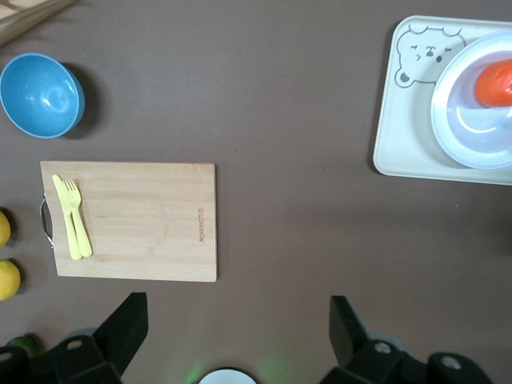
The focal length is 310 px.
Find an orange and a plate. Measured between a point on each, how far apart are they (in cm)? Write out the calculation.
Orange: pixel (494, 82), depth ~ 48.8 cm
Plate: pixel (472, 135), depth ~ 55.4 cm
Gap across the image ~ 7.2 cm
Depth gap = 55.4 - 48.8 = 6.6 cm
Straight-line distance = sqrt(gap across the image**2 + depth gap**2) = sqrt(7.2**2 + 6.6**2) = 9.8 cm
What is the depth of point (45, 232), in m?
0.623
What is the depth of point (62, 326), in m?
0.676
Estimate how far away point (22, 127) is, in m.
0.530
